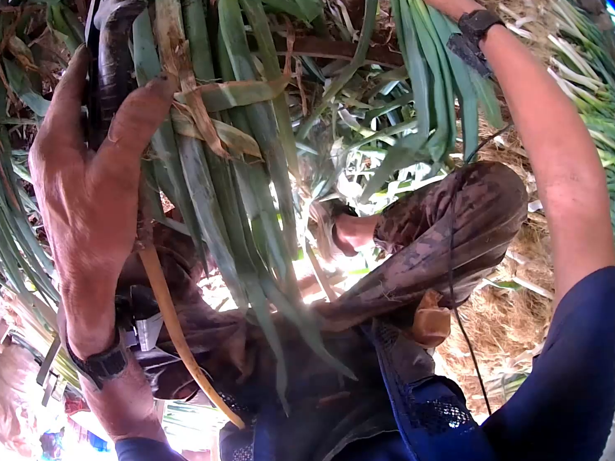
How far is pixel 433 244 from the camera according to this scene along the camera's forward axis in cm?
35.4

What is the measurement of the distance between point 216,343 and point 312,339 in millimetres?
118

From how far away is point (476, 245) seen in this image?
1.062 ft

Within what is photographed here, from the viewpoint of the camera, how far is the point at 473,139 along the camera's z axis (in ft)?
1.042

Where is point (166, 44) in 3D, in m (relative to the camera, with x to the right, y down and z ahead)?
(-0.153, -0.209, 0.192)

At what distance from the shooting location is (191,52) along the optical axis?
20.6 cm

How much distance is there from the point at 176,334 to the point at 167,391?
16.2 centimetres

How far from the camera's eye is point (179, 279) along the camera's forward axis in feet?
1.060

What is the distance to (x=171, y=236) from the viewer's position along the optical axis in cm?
39.1

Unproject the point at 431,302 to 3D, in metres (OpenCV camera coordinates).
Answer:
(0.174, 0.099, 0.315)

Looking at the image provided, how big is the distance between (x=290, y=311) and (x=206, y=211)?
0.156m

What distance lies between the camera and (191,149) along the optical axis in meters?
0.243

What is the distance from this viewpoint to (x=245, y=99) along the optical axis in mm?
240

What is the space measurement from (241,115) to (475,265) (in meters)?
0.393

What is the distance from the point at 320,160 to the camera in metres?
0.598

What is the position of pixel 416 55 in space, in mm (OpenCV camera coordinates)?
(172, -275, 302)
